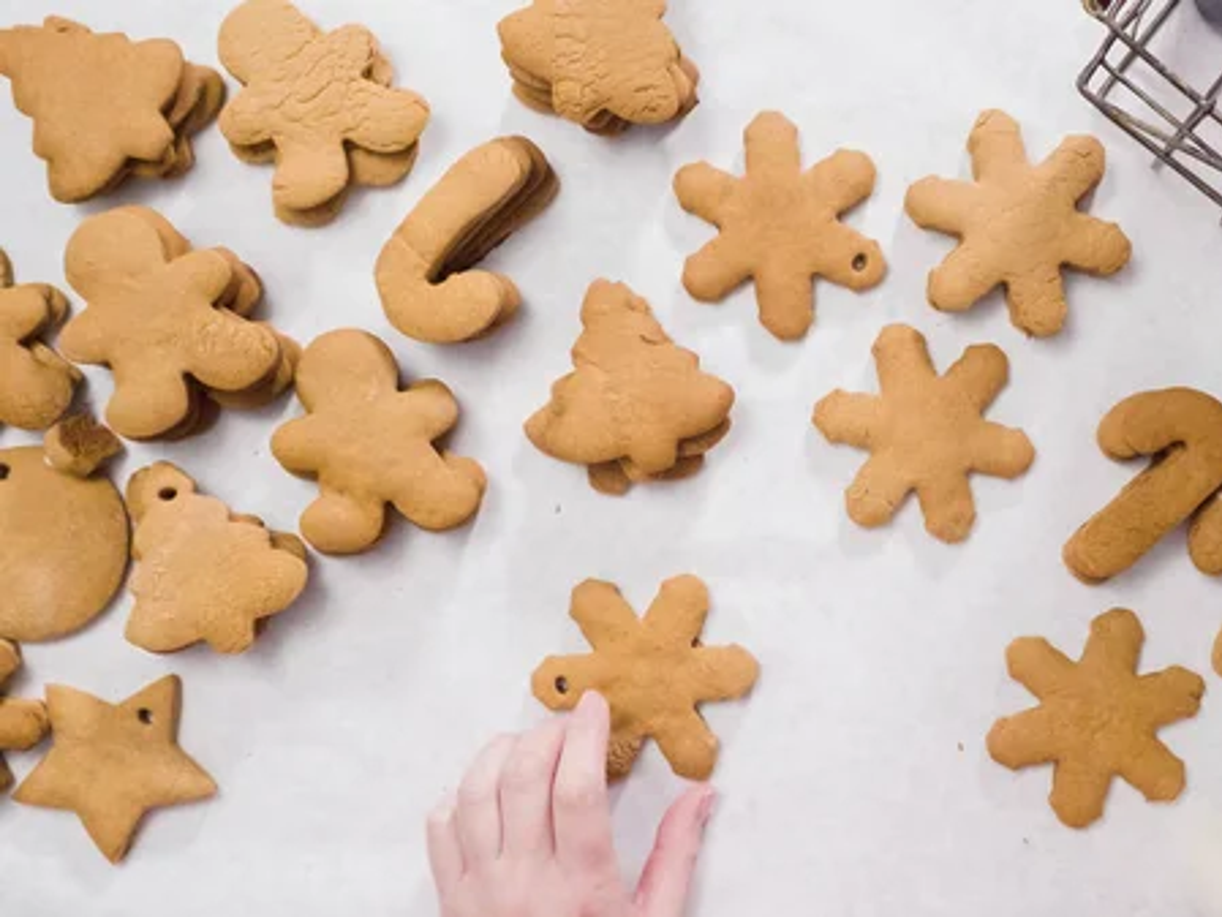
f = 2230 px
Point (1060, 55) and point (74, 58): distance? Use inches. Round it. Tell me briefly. Best guess: 14 inches.
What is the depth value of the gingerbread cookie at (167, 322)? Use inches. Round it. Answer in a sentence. The camera is 31 inches from the gingerbread cookie at (167, 322).
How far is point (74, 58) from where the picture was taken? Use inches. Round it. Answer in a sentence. Its depth is about 32 inches.
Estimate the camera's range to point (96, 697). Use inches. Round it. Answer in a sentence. I'd estimate 32 inches.
